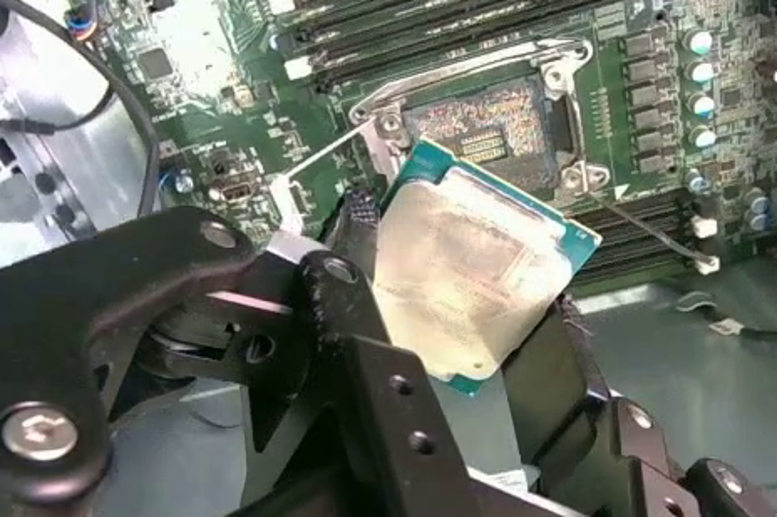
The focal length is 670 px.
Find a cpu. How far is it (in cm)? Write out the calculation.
Pixel: (464, 278)
Edges: (379, 226), (541, 319)
Apparent span = sqrt((541 - 379)**2 + (319 - 226)**2) = 187 px
Real span ~ 4.2 cm
Distance = focal length * real span / apparent span = 670 * 4.2 / 187 = 15.0 cm
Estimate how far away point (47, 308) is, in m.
0.073
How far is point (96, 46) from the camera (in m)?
0.269
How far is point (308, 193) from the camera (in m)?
0.305
